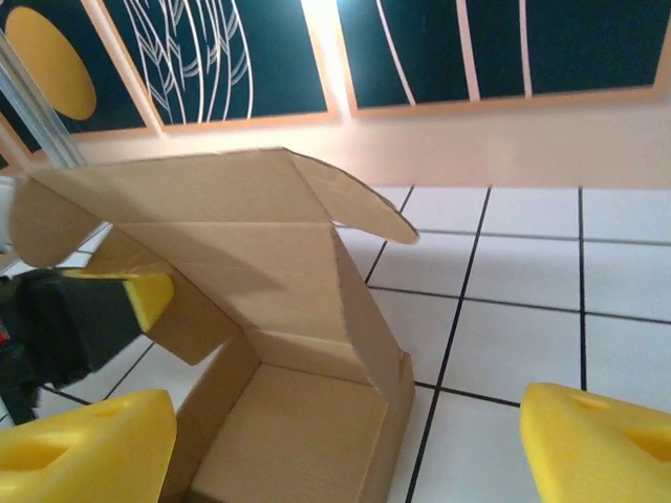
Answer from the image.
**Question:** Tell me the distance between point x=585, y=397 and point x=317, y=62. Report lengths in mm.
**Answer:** Approx. 509 millimeters.

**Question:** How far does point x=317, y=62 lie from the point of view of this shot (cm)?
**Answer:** Approx. 50.8 centimeters.

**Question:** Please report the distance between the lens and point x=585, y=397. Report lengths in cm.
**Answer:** Approx. 8.0 centimeters.

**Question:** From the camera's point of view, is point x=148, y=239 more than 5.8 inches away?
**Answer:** Yes.

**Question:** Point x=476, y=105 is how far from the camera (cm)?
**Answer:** Approx. 46.5 centimeters.

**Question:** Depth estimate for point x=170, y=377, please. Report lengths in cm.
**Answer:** Approx. 39.8 centimeters.

